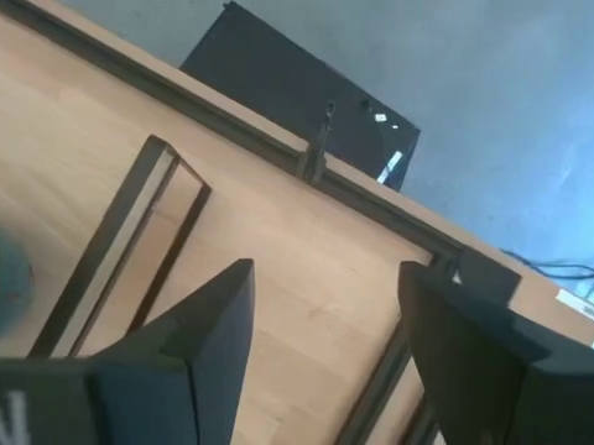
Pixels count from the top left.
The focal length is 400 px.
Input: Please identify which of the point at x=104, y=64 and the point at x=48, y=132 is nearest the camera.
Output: The point at x=48, y=132
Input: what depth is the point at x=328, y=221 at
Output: ~40.7 cm
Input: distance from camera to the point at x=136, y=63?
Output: ~38.9 cm
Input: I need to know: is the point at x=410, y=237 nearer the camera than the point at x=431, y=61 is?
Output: Yes
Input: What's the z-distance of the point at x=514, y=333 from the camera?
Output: ~6.8 cm
